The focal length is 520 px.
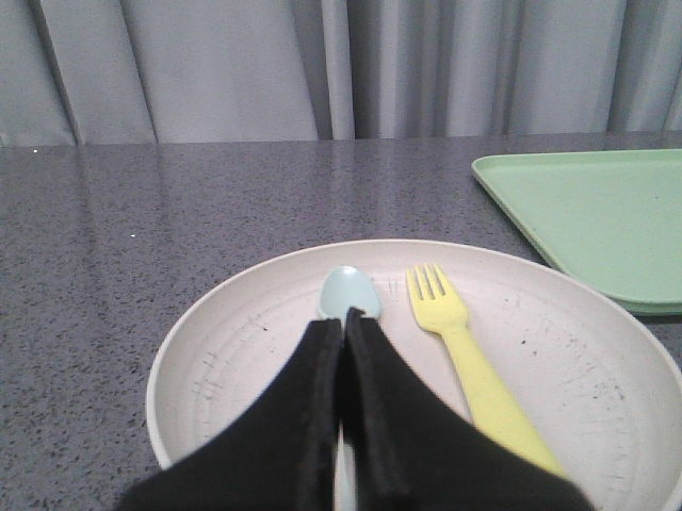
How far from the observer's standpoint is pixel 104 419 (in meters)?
0.216

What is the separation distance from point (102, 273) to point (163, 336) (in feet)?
0.300

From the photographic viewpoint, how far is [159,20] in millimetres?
583

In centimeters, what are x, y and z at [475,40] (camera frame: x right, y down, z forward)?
(15.1, -21.6, 59.3)

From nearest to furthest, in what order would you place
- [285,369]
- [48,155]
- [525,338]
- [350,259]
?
[285,369]
[525,338]
[350,259]
[48,155]

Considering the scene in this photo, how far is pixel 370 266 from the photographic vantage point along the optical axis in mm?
302

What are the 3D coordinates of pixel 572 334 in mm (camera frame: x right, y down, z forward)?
(106, 48, 243)

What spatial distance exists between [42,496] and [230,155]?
429 mm

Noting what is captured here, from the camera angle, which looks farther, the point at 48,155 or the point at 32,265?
the point at 48,155

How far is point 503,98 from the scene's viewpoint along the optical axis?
0.645m

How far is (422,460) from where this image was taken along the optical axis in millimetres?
64

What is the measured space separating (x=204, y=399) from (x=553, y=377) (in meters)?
0.148

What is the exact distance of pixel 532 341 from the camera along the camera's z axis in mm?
249

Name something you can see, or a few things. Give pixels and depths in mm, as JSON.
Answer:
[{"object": "pale plate", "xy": [233, 363], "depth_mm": 239}, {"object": "yellow fork", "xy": [460, 343], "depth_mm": 239}, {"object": "light blue spoon", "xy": [350, 290], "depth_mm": 282}]

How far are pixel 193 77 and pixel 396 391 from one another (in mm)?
589

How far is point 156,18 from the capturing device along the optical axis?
58.2 centimetres

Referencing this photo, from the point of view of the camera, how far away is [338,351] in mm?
107

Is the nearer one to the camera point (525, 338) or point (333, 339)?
point (333, 339)
